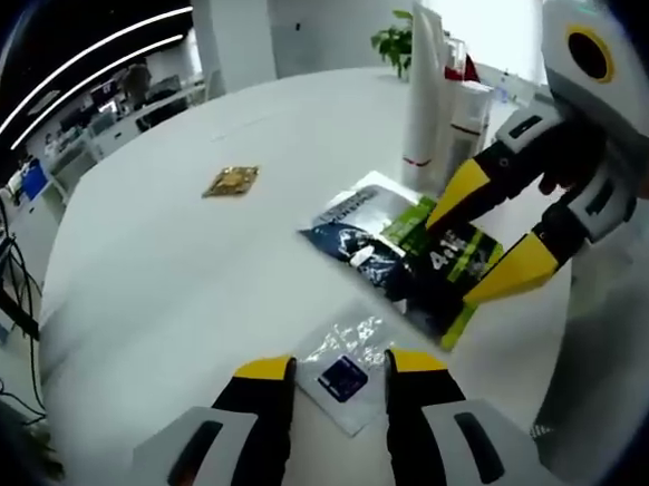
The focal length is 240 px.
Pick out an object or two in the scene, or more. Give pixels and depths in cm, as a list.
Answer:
- dark blue pack (359,229): 19.7 cm
- white bottle (467,117): 15.2 cm
- tall white tube (424,89): 15.8 cm
- small gold packet (231,181): 27.6 cm
- white round table (186,268): 18.7 cm
- green-and-black pack (454,268): 16.2 cm

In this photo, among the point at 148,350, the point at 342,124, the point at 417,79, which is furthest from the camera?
the point at 342,124

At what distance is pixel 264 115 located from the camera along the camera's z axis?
0.474m

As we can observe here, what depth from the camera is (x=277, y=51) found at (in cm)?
267.4

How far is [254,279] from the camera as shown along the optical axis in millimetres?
175

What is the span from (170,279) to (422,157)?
0.263 m

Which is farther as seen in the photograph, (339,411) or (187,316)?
(187,316)

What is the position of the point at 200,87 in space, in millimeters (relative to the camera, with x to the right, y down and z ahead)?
(-1241, -1552, 1742)

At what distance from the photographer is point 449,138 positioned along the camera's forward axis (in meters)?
0.178

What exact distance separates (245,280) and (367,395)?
0.120m

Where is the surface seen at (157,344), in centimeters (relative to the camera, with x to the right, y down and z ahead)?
(-12.8, 7.8, 13.6)

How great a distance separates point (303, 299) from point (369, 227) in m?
0.082

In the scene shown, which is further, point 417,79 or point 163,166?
point 163,166

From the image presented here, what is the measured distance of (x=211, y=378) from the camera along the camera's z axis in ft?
0.401

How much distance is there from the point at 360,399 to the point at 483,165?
0.148m

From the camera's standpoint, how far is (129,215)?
0.848ft

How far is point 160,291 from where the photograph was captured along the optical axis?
0.557 ft

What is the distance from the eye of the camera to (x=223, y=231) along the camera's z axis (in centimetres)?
21.5
